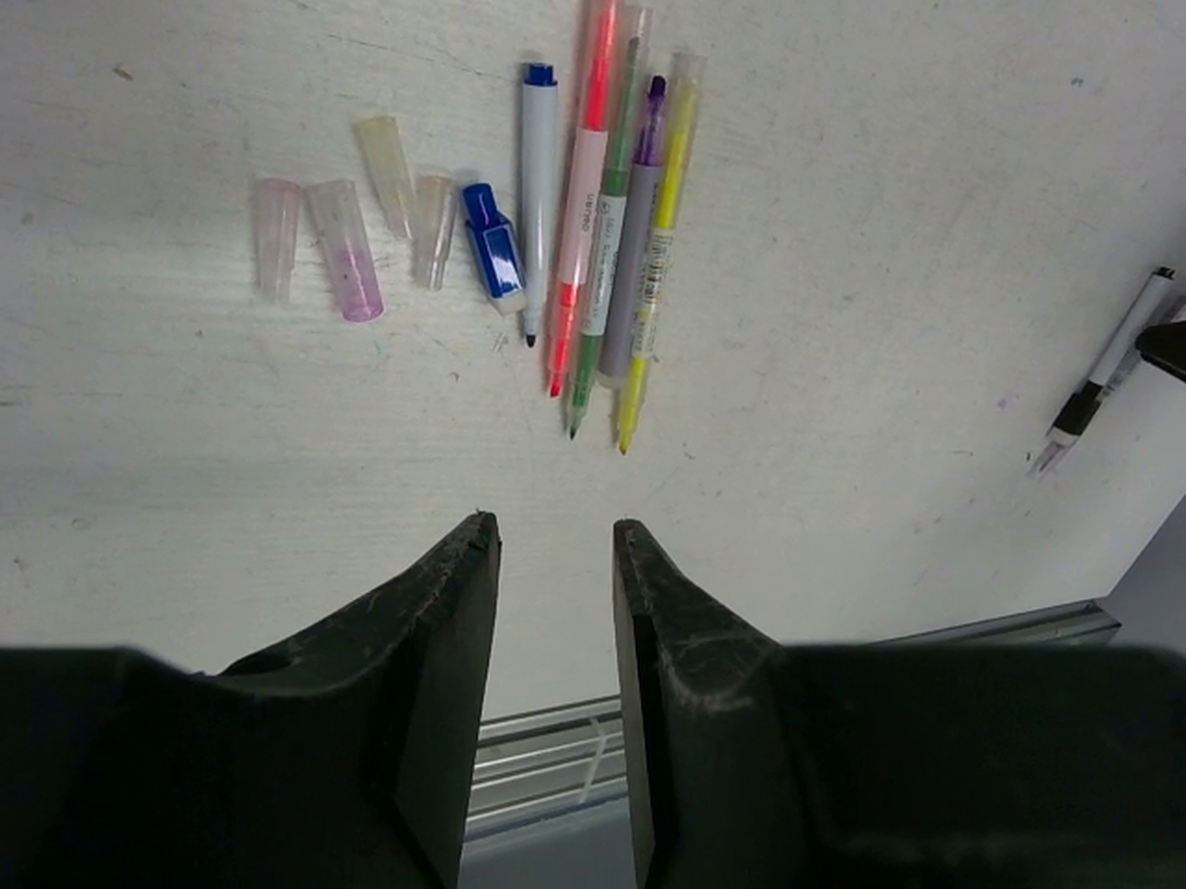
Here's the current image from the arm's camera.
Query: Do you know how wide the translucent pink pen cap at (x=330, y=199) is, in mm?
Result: Approximately 13 millimeters.
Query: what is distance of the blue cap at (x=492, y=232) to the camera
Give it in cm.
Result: Maybe 21.7 centimeters.
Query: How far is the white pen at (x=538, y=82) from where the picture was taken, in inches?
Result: About 8.1 inches.
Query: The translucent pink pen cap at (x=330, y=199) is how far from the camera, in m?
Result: I'd say 0.203 meters.
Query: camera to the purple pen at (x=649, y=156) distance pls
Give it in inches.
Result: The camera is 9.1 inches from the purple pen at (x=649, y=156).
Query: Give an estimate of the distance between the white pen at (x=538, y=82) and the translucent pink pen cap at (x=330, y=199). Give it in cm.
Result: 6.7 centimeters
